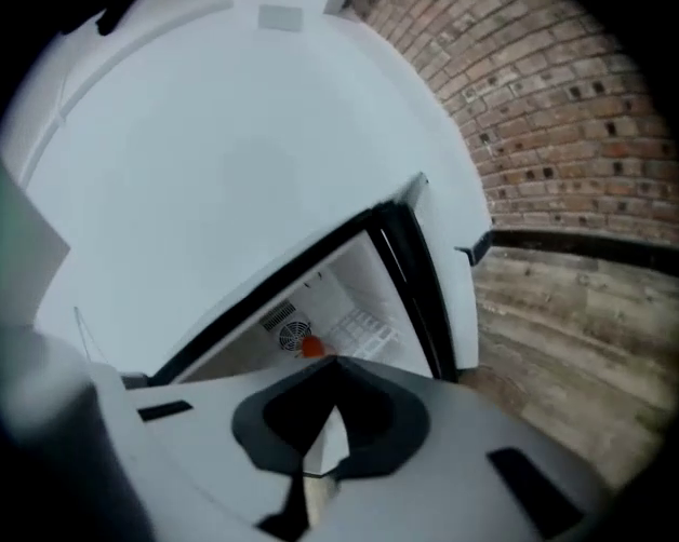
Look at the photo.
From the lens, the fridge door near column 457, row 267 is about 45.6 cm away.
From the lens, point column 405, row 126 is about 48.2 cm away.
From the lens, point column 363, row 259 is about 23.0 cm away.
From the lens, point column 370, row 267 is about 23.6 cm away.
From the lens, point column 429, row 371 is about 32.2 cm away.
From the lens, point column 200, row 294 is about 43.1 cm away.
